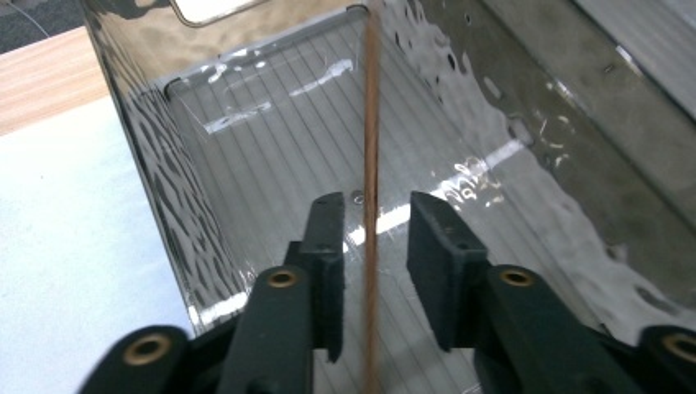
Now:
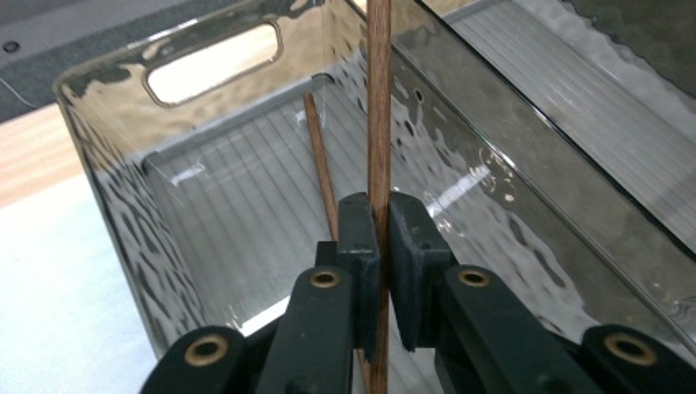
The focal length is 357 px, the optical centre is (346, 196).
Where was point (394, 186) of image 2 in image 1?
[429, 131]
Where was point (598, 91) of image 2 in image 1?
[673, 38]
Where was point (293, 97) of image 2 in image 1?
[325, 29]
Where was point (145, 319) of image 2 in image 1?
[160, 229]
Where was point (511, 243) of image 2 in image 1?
[555, 192]
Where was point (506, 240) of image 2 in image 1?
[550, 189]
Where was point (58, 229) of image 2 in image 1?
[82, 150]
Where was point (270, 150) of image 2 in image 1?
[298, 83]
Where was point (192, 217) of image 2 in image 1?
[215, 147]
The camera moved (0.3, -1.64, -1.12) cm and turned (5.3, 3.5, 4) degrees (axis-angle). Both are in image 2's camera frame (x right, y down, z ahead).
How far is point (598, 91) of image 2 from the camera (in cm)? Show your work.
Match in image 1: (673, 38)
Lens distortion: small
Without the rotation = (673, 38) rotated by (-5.3, -3.5, -4) degrees = (615, 63)
Shift in y = 63 - 91 = -28 px
Pixels from centre = 63 - 196 = -133 px
Depth = (focal length × move down - pixels from centre × move ahead) / shift = (357 × (-1.64) - (-133) × (-1.12)) / (-28) = (-585.48 - 148.96) / (-28) = -734.44 / (-28) = 26.2 cm
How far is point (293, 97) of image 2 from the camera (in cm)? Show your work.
Match in image 1: (325, 29)
Lens distortion: small
Without the rotation = (325, 29) rotated by (-5.3, -3.5, -4) degrees = (294, 69)
Shift in y = 69 - 97 = -28 px
Pixels from centre = 69 - 196 = -127 px
Depth = (focal length × move down - pixels from centre × move ahead) / shift = (357 × (-1.64) - (-127) × (-1.12)) / (-28) = (-585.48 - 142.24) / (-28) = -727.72 / (-28) = 26.0 cm
